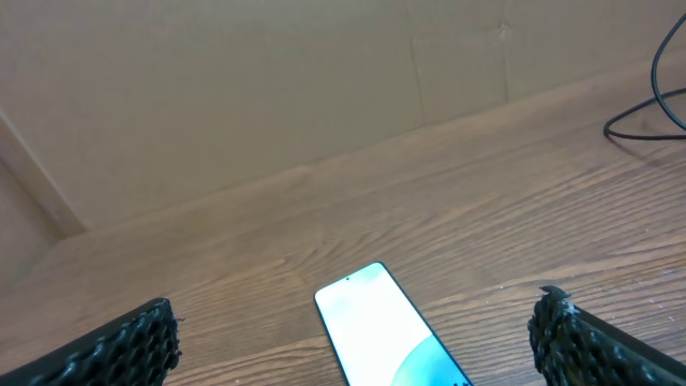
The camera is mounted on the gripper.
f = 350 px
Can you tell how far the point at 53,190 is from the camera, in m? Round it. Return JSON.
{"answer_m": 0.62}
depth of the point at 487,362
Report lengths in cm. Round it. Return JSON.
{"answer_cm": 24}
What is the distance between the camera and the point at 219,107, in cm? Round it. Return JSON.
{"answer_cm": 58}
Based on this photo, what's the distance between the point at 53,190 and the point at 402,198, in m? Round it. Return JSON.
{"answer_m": 0.62}
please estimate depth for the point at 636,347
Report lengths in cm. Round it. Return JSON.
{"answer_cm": 7}
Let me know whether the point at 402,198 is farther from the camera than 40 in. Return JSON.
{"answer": false}
